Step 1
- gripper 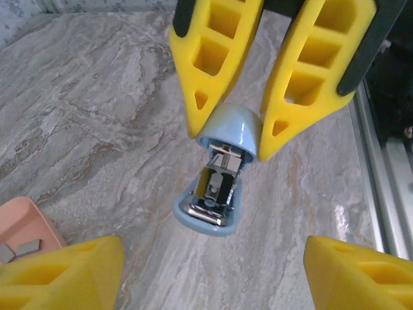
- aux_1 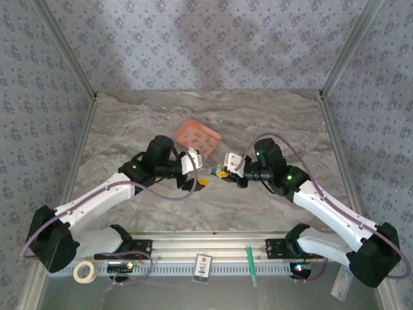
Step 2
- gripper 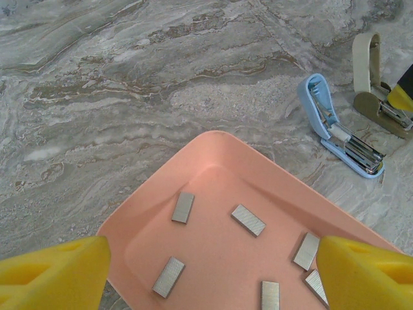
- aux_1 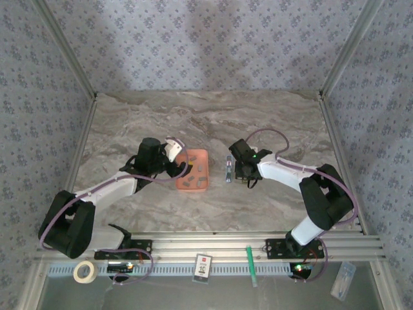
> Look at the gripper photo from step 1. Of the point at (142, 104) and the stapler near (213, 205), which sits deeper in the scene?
point at (142, 104)
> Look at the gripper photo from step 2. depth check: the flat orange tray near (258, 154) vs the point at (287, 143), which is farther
point at (287, 143)
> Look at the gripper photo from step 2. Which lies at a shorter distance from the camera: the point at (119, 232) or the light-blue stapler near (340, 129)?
point at (119, 232)
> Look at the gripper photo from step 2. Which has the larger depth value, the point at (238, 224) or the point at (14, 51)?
point at (14, 51)
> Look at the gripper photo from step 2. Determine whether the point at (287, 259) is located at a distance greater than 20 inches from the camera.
no
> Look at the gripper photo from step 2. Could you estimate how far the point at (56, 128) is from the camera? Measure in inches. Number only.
10.2
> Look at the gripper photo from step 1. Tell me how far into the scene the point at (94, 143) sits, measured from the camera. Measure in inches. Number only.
15.0
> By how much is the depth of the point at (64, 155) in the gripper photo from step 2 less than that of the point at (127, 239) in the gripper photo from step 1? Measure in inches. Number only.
2.0
